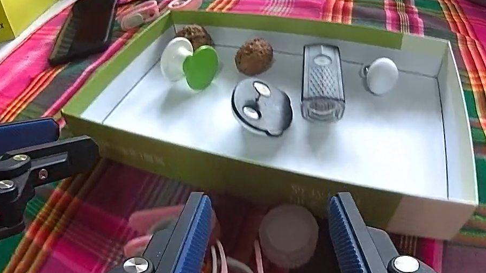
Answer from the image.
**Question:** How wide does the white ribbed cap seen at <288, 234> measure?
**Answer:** Just about 2.7 centimeters.

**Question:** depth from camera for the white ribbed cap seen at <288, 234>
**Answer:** It's about 14.3 centimeters away.

